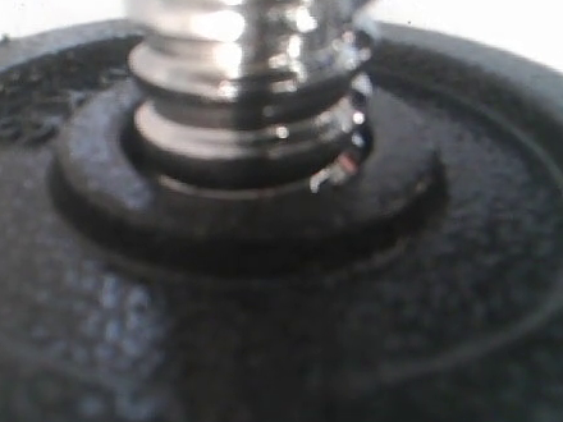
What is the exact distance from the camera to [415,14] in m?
0.248

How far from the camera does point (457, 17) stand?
25.6 centimetres

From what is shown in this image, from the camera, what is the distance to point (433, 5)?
25.2cm

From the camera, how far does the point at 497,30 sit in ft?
0.863

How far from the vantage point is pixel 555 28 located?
274 millimetres

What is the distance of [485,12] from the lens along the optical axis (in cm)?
26.1

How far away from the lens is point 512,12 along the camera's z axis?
266 millimetres

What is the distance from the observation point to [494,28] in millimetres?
263
